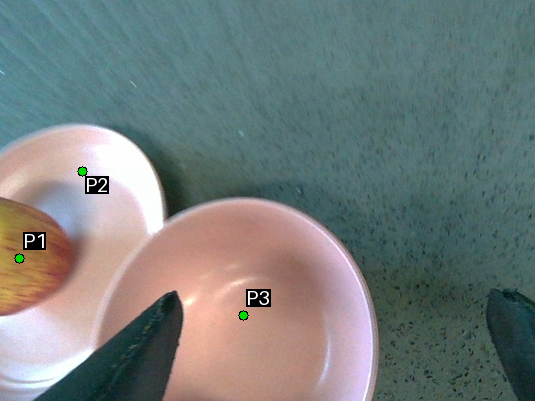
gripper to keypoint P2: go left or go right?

left

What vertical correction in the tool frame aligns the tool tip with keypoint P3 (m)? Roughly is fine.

down 0.10

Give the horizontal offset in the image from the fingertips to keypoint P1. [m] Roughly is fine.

left 0.17

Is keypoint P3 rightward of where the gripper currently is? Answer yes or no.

no

